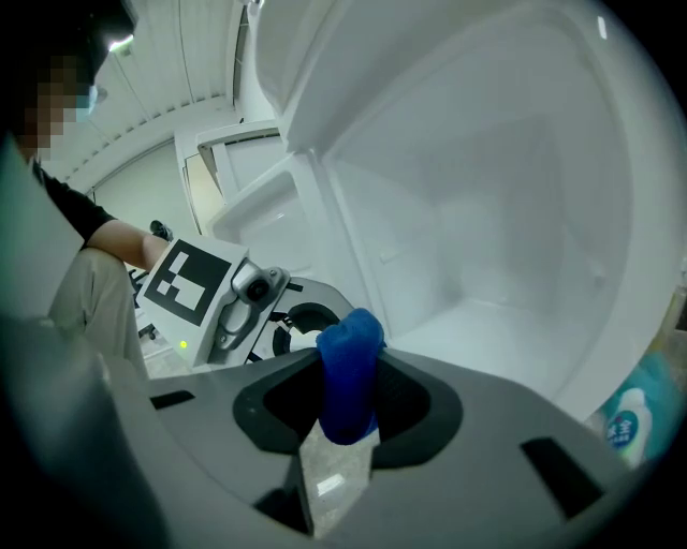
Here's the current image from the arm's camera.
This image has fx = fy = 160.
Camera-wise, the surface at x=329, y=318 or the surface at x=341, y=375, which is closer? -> surface at x=341, y=375
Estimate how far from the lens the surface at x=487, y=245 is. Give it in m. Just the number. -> 0.20
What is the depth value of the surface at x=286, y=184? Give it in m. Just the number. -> 0.22
